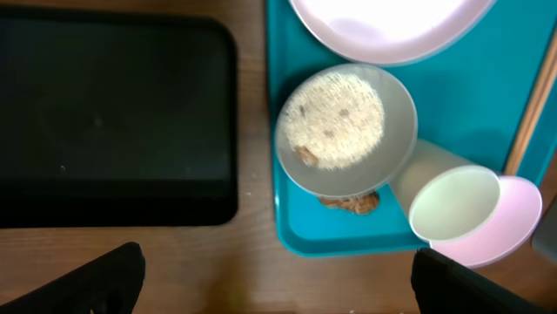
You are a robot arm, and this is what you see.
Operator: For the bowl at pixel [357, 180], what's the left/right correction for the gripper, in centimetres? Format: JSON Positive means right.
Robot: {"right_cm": 7.6}
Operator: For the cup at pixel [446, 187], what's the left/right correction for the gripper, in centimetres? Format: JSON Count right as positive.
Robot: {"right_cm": 13.3}
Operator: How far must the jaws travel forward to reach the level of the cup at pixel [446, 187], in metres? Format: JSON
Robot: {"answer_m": 0.120}
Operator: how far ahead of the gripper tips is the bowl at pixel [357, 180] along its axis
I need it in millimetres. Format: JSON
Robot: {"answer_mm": 167}
